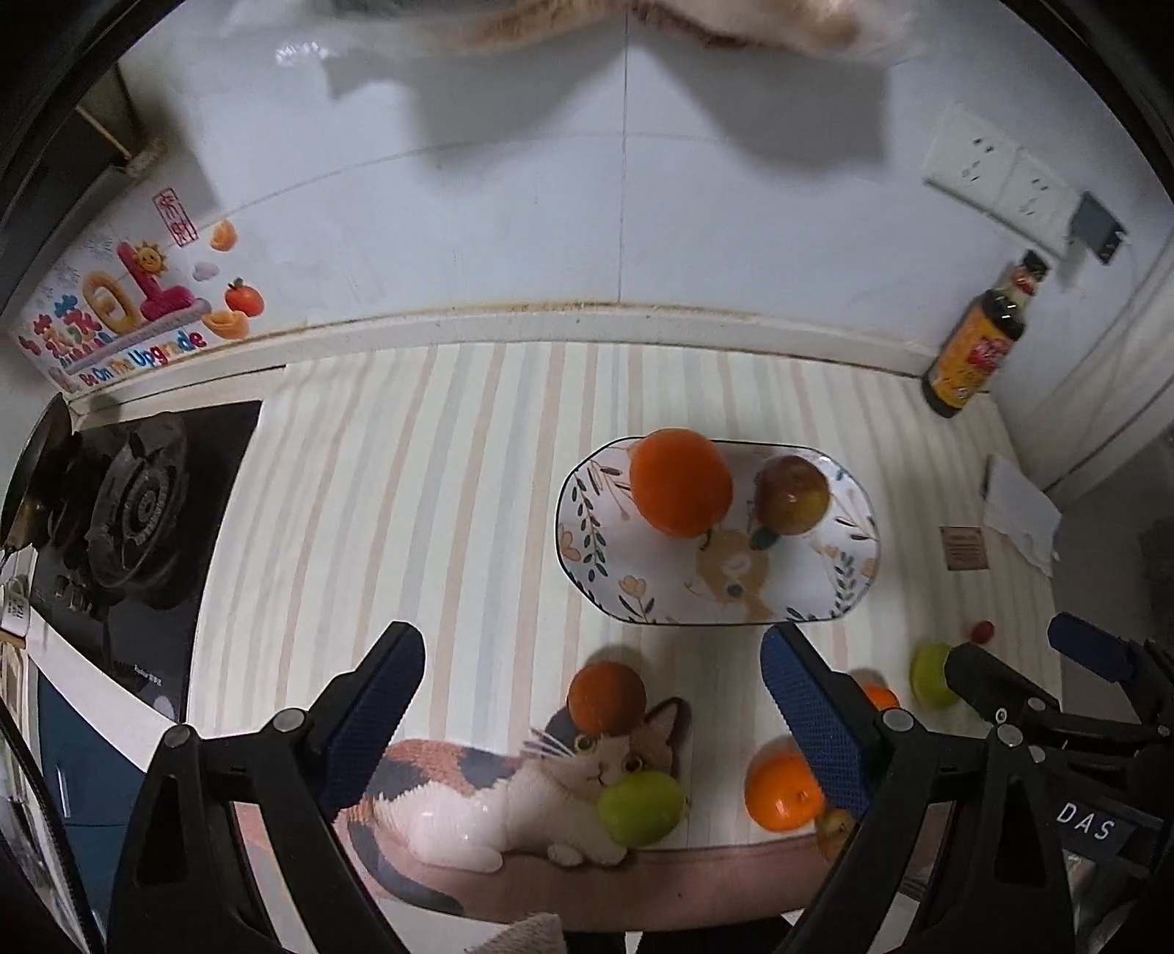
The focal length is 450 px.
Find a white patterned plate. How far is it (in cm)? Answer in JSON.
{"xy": [650, 577], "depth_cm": 34.3}
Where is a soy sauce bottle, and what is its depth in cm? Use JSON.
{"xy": [939, 382], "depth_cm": 39.6}
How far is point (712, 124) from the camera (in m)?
0.24
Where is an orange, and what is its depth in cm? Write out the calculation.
Location: (679, 475)
Endpoints: (681, 428), (681, 537)
Size in pixels = 537 - 428 = 109 px
Real size ≈ 7.9 cm
Depth = focal length × real size / size in pixels = 450 × 7.9 / 109 = 32.6 cm
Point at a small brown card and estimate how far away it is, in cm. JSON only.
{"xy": [963, 544], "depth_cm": 35.2}
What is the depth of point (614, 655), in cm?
32.5
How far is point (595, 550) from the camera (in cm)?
35.1
